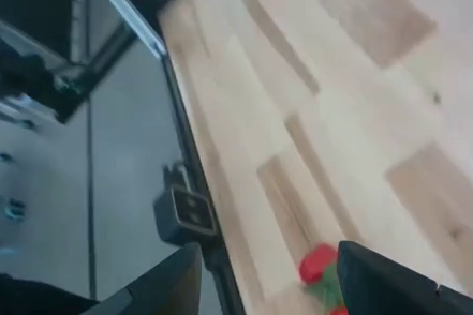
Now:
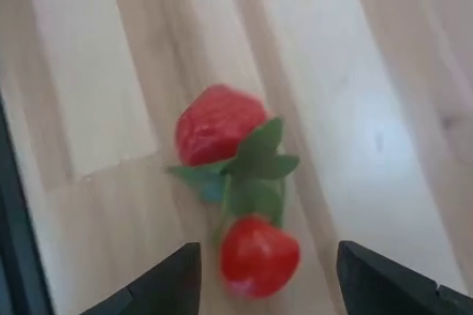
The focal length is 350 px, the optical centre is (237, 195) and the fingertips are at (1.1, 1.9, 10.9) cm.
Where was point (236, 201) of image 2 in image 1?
[330, 297]
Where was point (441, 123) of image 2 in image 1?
[450, 235]
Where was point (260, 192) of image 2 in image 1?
[341, 290]
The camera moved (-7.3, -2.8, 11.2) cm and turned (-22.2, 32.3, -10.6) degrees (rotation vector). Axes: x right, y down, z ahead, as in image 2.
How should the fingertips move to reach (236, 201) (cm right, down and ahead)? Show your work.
Same point in image 1: (330, 297)
Lens distortion: small
Without the rotation = (330, 297) rotated by (22.2, -32.3, 10.6) degrees = (118, 152)
Disparity in x = 118 - 236 = -118 px
Pixels from centre = 118 - 237 = -119 px
Depth = (focal length · move right - pixels from centre · move ahead) / disparity = (350 · (-7.3) - (-119) · 11.2) / (-118) = (-2555 - (-1332.8)) / (-118) = -1222.2 / (-118) = 10.4 cm
Right of the camera = (x - centre x) · depth / focal length = (236 - 237) · 10.4 / 350 = 0.0 cm
Down from the camera = (y - centre y) · depth / focal length = (201 - 195) · 10.4 / 350 = 0.2 cm
From the fingertips = (right, down, depth) - fingertips = (0.0, 0.2, 10.4) - (1.1, 1.9, 10.9) = (-1.1, -1.7, -0.5) cm
Between the fingers? maybe
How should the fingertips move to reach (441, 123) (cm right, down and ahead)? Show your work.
Same point in image 1: (450, 235)
Lens distortion: small
Without the rotation = (450, 235) rotated by (22.2, -32.3, 10.6) degrees = (234, 115)
Disparity in x = 234 - 441 = -207 px
Pixels from centre = 234 - 237 = -3 px
Depth = (focal length · move right - pixels from centre · move ahead) / disparity = (350 · (-7.3) - (-3) · 11.2) / (-207) = (-2555 - (-33.6)) / (-207) = -2521.4 / (-207) = 12.2 cm
Right of the camera = (x - centre x) · depth / focal length = (441 - 237) · 12.2 / 350 = 7.1 cm
Down from the camera = (y - centre y) · depth / focal length = (123 - 195) · 12.2 / 350 = -2.5 cm
From the fingertips = (right, down, depth) - fingertips = (7.1, -2.5, 12.2) - (1.1, 1.9, 10.9) = (6.0, -4.4, 1.3) cm
Between the fingers? no
